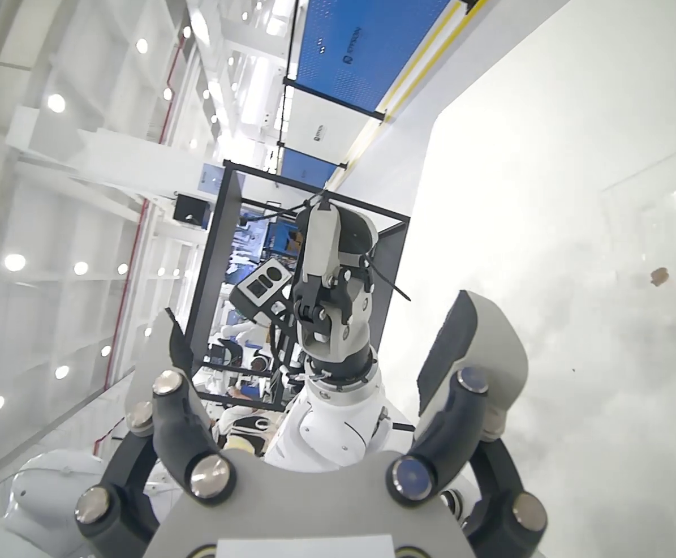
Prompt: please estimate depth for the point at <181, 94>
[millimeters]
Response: Around 3648 mm.

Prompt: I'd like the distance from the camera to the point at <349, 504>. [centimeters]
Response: The camera is 5.7 cm from the point at <349, 504>.

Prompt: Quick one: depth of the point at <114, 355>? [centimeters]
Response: I'd estimate 395.6 cm.

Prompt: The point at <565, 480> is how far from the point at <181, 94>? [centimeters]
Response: About 509.8 cm apart.

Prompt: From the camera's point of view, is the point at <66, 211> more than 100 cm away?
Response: Yes.

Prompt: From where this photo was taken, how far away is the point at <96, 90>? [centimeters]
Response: About 243.4 cm from the camera.

